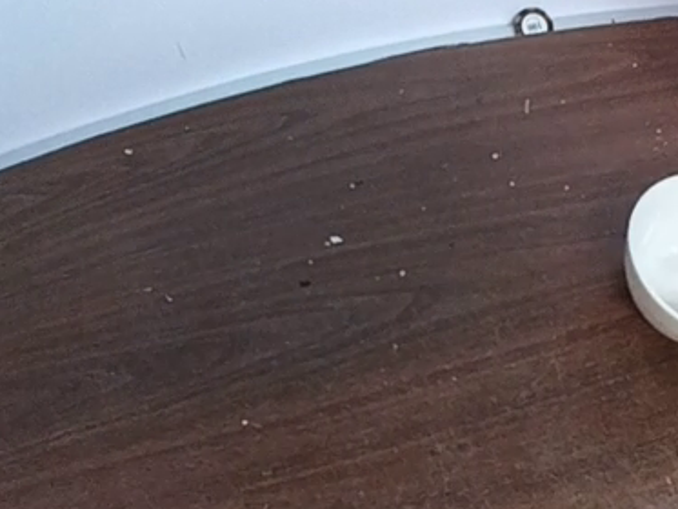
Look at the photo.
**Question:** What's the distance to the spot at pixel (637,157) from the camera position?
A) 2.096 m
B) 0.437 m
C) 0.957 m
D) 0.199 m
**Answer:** B)

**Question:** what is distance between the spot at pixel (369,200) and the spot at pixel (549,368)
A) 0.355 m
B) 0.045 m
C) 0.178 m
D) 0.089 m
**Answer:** C)

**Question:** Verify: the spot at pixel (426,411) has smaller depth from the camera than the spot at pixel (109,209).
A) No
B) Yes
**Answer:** B)

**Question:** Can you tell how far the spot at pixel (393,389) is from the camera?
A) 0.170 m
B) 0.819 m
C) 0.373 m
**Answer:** C)

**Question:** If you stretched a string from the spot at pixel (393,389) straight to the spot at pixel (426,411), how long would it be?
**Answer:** 0.025 m

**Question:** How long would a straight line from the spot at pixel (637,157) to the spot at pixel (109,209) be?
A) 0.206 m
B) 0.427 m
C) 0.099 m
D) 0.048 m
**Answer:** B)

